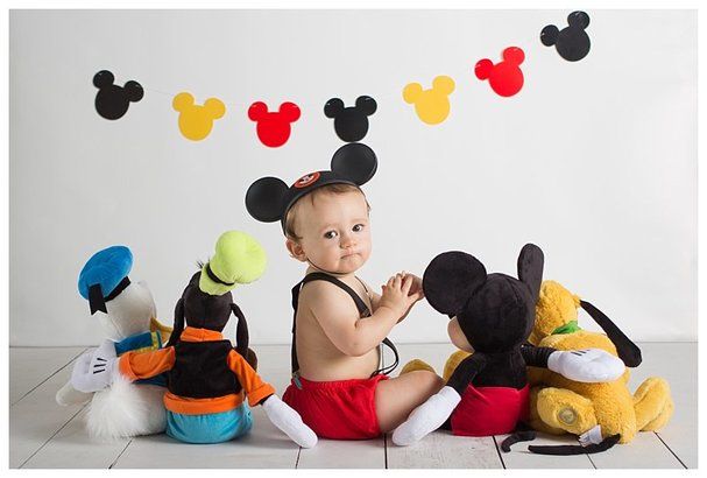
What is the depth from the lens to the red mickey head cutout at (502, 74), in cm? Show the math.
Opposite edges: (474, 72), (523, 72)
Actual span across the line of sight ≈ 15.1 cm
Span in the image = 523 − 474 = 49 px
Focal length ≈ 980 px
Depth = focal length × actual span ÷ span in the image = 980 × 15.1 ÷ 49 = 302.0 cm
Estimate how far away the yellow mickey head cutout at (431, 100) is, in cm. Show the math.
Opposite edges: (401, 92), (453, 92)
Actual span across the line of sight ≈ 15.9 cm
Span in the image = 453 − 401 = 52 px
Depth = focal length × actual span ÷ span in the image = 980 × 15.9 ÷ 52 = 299.7 cm
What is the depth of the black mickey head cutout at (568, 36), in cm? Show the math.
Opposite edges: (539, 38), (590, 38)
Actual span across the line of sight ≈ 15.4 cm
Span in the image = 590 − 539 = 51 px
Depth = focal length × actual span ÷ span in the image = 980 × 15.4 ÷ 51 = 295.9 cm
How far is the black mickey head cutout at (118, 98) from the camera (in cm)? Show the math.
Opposite edges: (95, 95), (144, 95)
Actual span across the line of sight ≈ 15.0 cm
Span in the image = 144 − 95 = 49 px
Depth = focal length × actual span ÷ span in the image = 980 × 15.0 ÷ 49 = 300.0 cm
